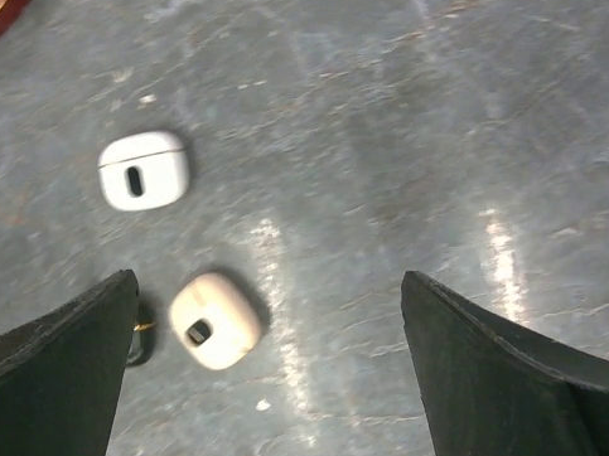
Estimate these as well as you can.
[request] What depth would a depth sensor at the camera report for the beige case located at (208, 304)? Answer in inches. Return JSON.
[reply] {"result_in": 11.1}
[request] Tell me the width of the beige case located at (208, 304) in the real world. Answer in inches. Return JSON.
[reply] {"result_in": 1.8}
